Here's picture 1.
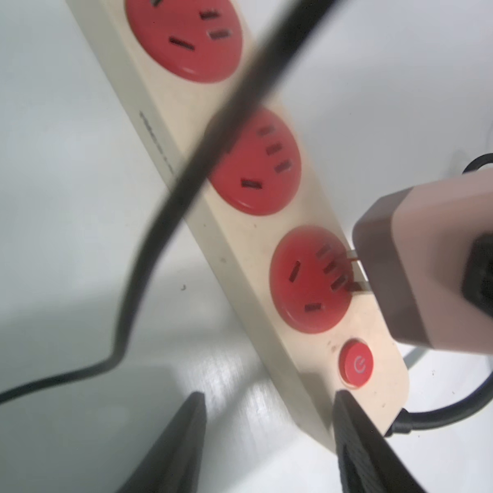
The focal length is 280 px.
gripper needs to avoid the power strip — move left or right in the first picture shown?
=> right
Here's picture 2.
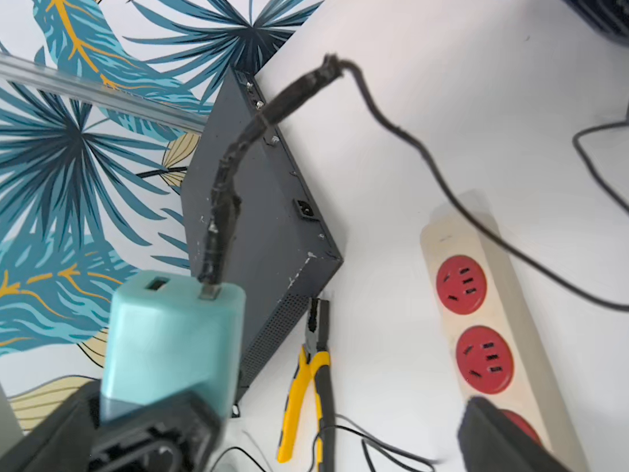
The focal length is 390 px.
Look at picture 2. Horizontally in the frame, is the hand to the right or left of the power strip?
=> left
